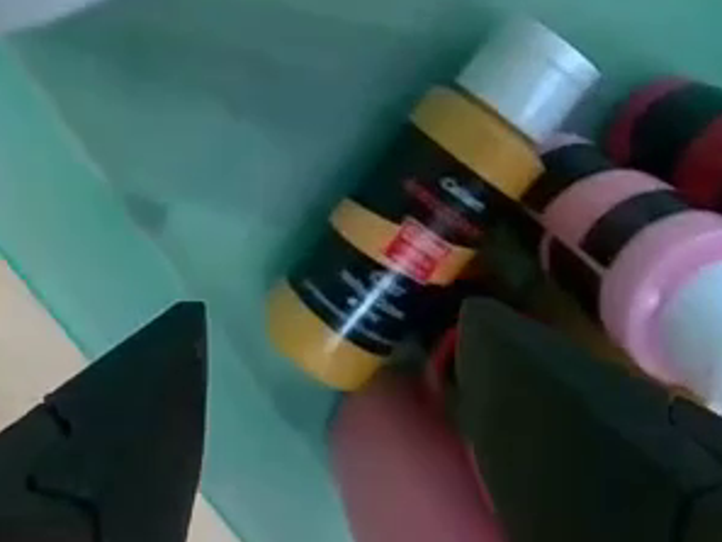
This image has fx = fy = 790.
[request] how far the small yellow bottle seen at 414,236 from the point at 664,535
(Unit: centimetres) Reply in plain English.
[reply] I'd say 12.3 cm.
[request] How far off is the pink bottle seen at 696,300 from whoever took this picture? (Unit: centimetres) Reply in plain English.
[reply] Its depth is about 14.5 cm.
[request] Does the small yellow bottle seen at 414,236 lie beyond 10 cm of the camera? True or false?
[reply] true
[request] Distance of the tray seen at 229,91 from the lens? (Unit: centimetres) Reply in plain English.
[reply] 19.9 cm, roughly.
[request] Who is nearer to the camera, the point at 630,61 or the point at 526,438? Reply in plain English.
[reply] Closer: the point at 526,438
